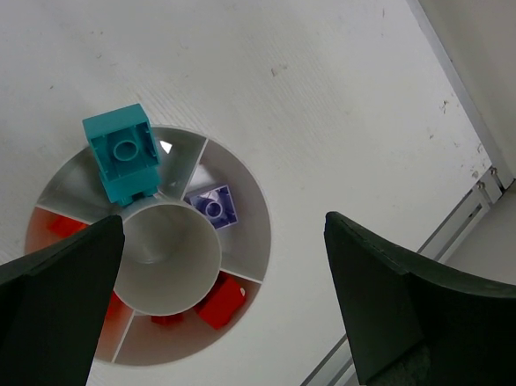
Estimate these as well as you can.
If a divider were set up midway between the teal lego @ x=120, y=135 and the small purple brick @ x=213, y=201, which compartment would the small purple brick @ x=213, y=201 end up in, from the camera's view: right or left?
Right
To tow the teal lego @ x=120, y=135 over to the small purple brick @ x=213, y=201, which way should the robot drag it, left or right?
Right
